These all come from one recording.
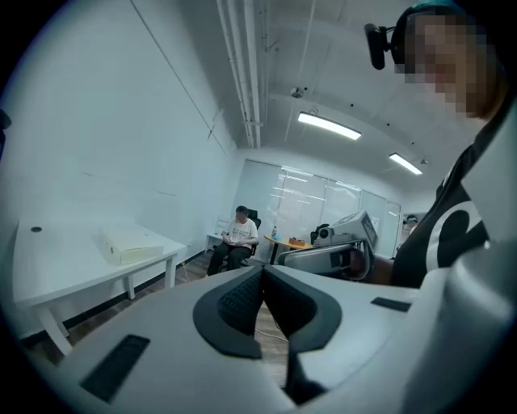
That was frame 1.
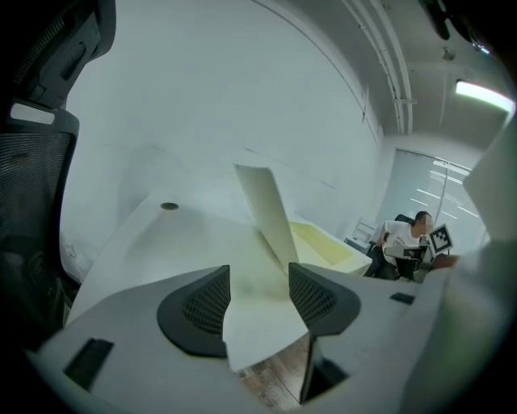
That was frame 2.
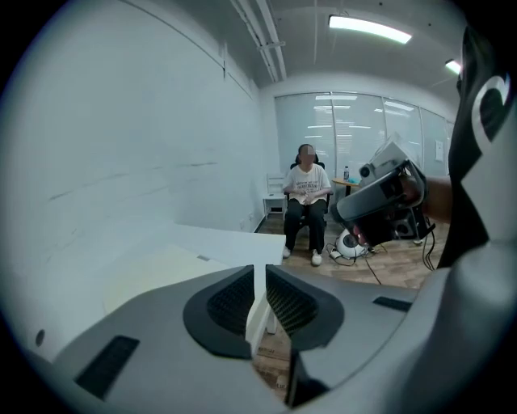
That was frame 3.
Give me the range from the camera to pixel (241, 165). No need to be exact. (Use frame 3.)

1.3 metres

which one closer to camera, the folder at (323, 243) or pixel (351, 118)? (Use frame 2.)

The folder at (323, 243)

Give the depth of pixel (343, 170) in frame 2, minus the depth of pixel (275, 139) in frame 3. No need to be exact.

-1.0 metres

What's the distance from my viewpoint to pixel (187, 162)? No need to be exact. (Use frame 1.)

1.3 metres

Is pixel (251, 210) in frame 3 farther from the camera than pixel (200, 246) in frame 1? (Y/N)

N

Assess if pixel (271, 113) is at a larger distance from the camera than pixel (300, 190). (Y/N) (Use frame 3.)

Y

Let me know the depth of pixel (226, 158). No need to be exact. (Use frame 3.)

1.1 metres

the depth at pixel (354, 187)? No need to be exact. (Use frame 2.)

1.4 metres

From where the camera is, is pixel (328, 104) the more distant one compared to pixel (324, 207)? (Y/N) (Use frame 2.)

N

